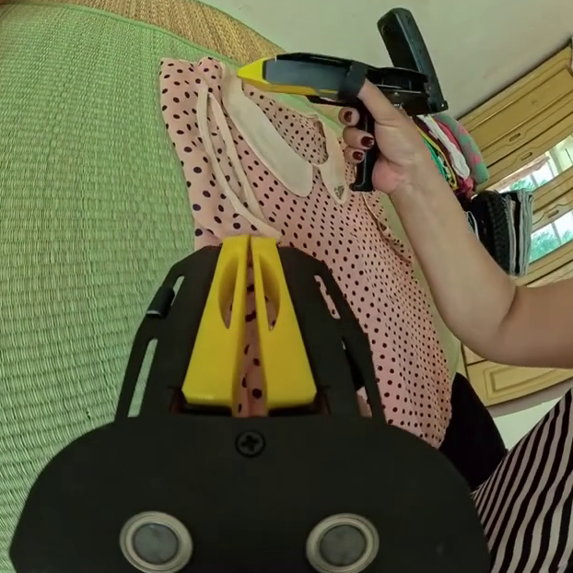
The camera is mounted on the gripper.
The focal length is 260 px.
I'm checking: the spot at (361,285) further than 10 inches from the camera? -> Yep
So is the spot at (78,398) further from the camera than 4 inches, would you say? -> Yep
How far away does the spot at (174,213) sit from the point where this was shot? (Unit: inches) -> Around 10.6 inches
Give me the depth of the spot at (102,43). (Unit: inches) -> Around 8.9 inches
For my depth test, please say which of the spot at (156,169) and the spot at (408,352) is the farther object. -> The spot at (408,352)
